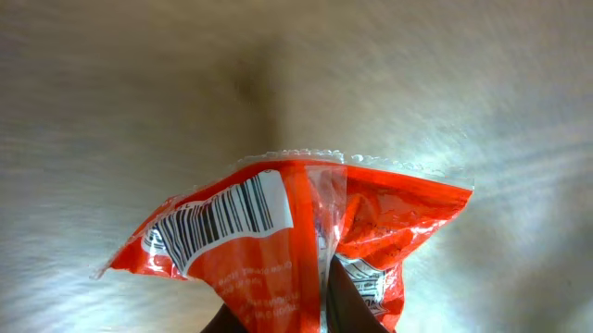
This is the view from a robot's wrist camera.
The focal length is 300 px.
Out of the black-and-white barcode at <218, 220> and the surface at <218, 102>, the one further from the camera is the surface at <218, 102>.
distance from the crinkly red-orange plastic snack packet at <278, 240> to the surface at <62, 14> is roughly 11.0 centimeters
The front-to-back separation from the surface at <276, 224> back to the surface at <160, 280> is 7.1 centimeters.
